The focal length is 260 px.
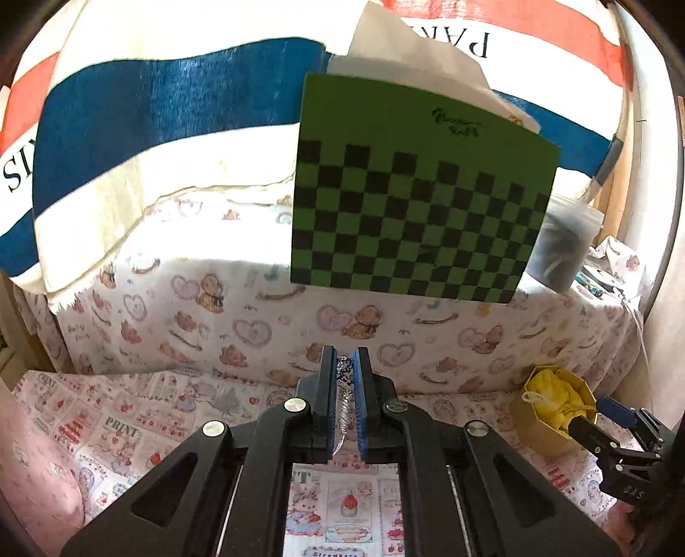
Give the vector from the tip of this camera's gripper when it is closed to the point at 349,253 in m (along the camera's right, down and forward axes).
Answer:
(0.005, -0.056, 0.031)

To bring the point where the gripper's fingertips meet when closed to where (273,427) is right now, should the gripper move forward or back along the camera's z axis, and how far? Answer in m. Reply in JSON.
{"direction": "back", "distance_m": 0.067}

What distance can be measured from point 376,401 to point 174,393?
0.824 ft

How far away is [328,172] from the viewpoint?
0.135 metres

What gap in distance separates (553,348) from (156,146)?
44.7cm

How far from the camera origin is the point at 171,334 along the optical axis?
228 mm

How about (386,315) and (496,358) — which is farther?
(496,358)

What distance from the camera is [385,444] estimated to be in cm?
6.3

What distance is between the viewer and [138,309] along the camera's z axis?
8.23 inches

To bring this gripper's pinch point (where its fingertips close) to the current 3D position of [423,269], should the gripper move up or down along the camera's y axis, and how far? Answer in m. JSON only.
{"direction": "up", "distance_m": 0.046}

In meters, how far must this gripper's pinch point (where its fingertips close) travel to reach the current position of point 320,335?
0.094

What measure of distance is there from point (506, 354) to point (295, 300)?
0.229 meters

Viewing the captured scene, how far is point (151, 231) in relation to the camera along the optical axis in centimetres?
22.9

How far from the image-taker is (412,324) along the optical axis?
219mm

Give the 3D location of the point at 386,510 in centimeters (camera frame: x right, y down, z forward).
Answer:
(3.6, 18.0, 15.2)

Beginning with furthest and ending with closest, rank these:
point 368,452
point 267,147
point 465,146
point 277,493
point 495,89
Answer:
point 495,89 → point 267,147 → point 465,146 → point 368,452 → point 277,493

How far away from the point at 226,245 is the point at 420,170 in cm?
16.7

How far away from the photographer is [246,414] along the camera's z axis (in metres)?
0.221

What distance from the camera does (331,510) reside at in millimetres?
149

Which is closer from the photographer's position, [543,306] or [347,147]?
[347,147]

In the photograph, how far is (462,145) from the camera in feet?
0.403

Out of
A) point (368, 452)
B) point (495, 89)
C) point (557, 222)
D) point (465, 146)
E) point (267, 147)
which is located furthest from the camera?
point (557, 222)

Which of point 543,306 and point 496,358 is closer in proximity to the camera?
point 543,306

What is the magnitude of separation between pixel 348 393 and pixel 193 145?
18.4cm

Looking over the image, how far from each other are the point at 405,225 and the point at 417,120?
63mm

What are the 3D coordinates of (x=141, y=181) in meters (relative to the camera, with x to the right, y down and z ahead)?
(-0.129, -0.068, 0.124)

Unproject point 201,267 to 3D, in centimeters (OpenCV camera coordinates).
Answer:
(-11.4, -1.6, 19.4)
